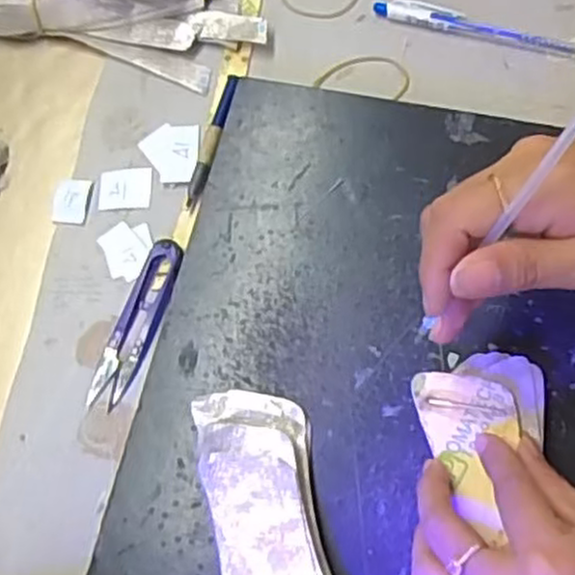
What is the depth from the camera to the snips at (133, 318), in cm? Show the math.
Edges: (169, 240), (90, 410)
Physical size parallel to the image plane ≈ 10.7 cm
Size in the image = √((169 − 90)² + (410 − 240)²) = 187 px
Focal length ≈ 740 px
Depth = focal length × physical size ÷ size in the image = 740 × 10.7 ÷ 187 = 42.3 cm
